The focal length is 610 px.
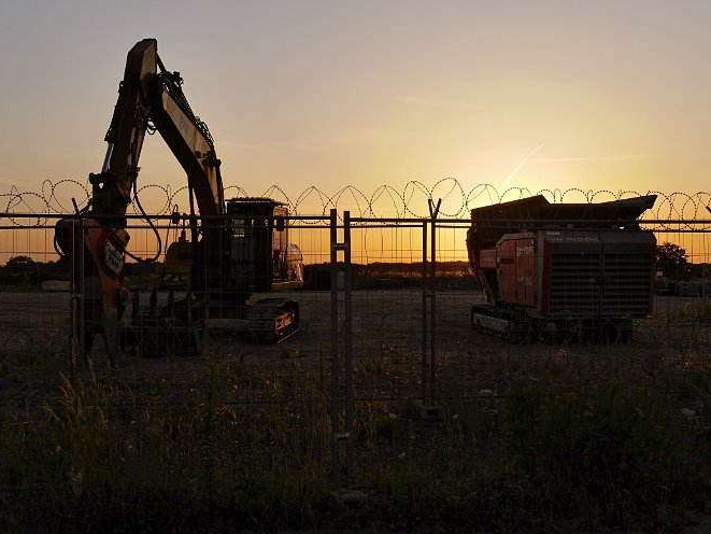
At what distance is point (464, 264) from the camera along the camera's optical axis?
38.2 feet

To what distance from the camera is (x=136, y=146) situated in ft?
33.7

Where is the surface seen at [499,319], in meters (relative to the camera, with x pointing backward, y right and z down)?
(-14.77, 3.50, 1.27)

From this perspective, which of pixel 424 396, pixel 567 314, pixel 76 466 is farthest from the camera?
pixel 567 314

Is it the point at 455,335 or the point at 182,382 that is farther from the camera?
the point at 455,335

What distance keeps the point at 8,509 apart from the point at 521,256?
11.8m

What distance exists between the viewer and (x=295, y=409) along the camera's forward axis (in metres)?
7.55

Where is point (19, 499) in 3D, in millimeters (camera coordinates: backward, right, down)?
(-4455, -2453, 1695)

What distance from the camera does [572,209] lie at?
14.1 m

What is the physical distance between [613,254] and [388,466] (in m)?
9.88

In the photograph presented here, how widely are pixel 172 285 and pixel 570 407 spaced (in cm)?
918

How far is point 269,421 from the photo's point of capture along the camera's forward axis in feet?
22.1

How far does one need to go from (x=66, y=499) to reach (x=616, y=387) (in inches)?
168

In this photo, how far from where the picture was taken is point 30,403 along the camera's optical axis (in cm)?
836

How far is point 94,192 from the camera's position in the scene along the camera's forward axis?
950 centimetres

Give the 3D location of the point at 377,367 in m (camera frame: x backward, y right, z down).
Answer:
(-10.56, 0.37, 1.74)

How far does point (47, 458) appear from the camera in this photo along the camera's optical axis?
175 inches

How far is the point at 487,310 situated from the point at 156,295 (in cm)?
839

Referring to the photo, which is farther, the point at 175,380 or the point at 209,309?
the point at 209,309

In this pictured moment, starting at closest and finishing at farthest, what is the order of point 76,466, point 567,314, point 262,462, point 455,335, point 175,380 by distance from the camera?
point 76,466 → point 262,462 → point 175,380 → point 567,314 → point 455,335

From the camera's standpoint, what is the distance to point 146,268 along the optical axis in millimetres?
11136

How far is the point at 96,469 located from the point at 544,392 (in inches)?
168
